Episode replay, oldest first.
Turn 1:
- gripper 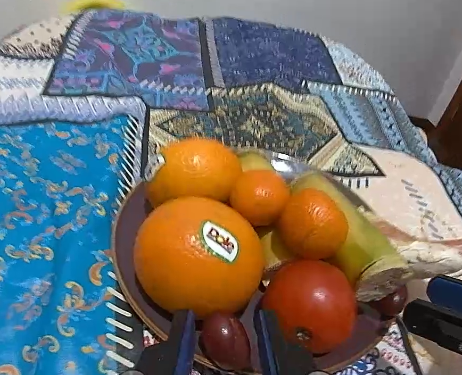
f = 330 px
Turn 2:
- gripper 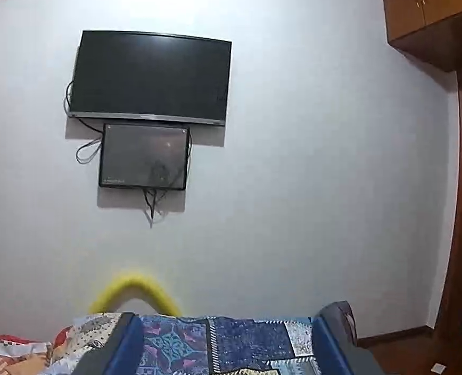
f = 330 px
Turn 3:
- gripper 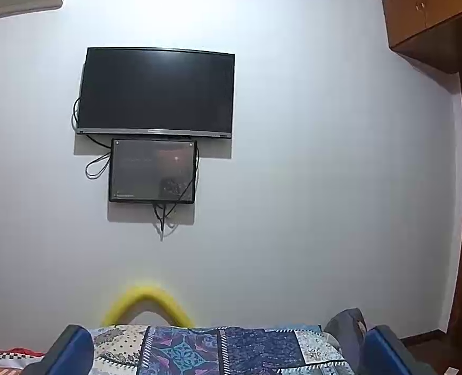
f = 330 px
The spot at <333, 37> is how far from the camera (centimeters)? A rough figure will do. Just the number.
176
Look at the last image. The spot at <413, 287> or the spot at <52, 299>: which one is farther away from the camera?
spot at <413, 287>
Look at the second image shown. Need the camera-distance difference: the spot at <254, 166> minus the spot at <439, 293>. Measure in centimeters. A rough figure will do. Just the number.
-33
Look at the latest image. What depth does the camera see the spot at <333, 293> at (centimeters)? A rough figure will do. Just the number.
172
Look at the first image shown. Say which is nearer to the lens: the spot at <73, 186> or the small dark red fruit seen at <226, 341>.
small dark red fruit seen at <226, 341>
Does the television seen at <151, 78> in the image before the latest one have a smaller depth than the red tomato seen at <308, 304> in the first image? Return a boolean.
False
